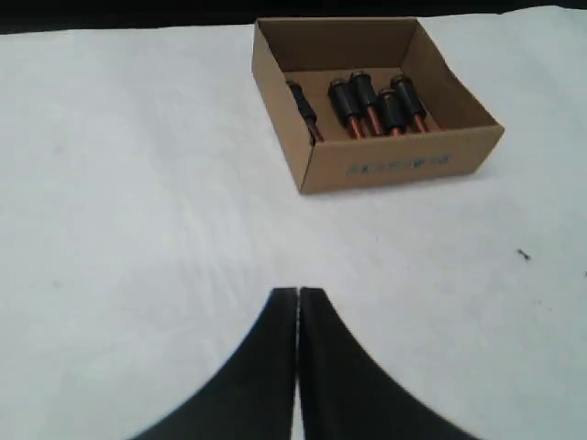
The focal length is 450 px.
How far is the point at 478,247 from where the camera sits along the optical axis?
416 mm

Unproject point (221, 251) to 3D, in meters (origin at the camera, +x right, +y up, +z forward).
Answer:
(-0.055, -0.039, 0.345)

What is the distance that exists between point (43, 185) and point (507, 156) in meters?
0.447

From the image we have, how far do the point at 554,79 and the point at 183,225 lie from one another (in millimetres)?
525

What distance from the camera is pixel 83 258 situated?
0.340 metres

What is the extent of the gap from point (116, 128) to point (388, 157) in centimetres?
24.5

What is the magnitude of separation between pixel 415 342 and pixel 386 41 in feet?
1.088

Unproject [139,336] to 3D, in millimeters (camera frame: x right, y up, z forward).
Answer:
(-106, -94, 314)

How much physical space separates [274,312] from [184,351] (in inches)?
9.25

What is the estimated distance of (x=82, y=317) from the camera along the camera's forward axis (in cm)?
31.9

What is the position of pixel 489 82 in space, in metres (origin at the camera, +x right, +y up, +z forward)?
(0.244, 0.148, 0.570)

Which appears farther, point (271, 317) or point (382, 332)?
point (382, 332)

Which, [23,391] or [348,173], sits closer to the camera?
[23,391]

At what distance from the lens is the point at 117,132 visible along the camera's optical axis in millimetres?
410

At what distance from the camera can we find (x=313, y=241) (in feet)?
1.213

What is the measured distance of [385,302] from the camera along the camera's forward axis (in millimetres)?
353

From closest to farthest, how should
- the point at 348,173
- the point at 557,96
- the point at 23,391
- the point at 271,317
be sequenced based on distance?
the point at 271,317 → the point at 23,391 → the point at 348,173 → the point at 557,96

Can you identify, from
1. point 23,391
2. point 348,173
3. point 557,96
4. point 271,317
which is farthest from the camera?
point 557,96

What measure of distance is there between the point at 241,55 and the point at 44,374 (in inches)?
15.02

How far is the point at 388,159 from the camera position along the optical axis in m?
0.390

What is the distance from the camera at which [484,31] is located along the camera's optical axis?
25.59 inches

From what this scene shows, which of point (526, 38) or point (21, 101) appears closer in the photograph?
point (21, 101)

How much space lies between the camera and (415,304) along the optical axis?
36.2cm
